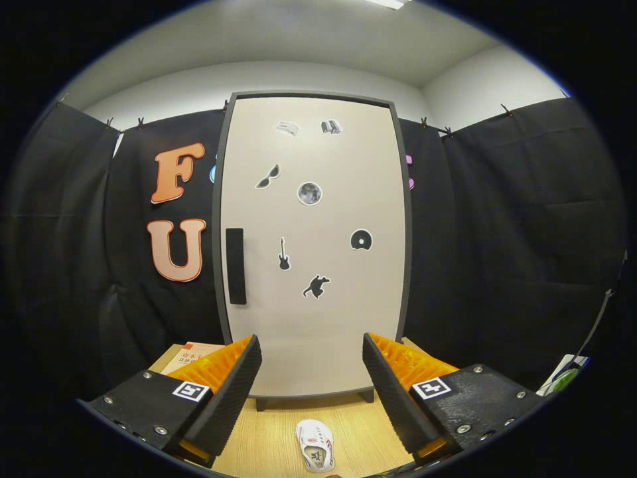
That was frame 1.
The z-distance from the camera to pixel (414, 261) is 1047 mm.
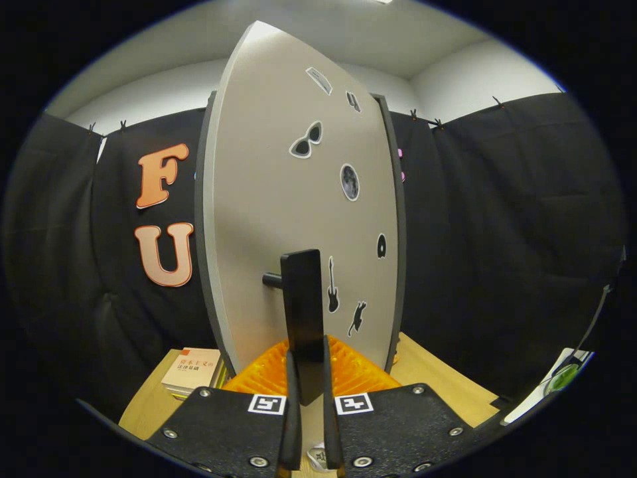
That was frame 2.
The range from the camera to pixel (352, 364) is 101 mm.
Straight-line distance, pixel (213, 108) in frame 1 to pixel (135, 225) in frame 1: 792 mm.
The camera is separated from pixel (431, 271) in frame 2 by 977 mm.
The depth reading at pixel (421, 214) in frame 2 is 967 mm.
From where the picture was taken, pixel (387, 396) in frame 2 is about 61 mm away.
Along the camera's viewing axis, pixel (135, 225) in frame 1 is 762 mm out.
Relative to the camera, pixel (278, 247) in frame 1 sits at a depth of 355 mm.
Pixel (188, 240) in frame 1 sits 822 mm from the camera.
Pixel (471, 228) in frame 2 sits 879 mm from the camera.
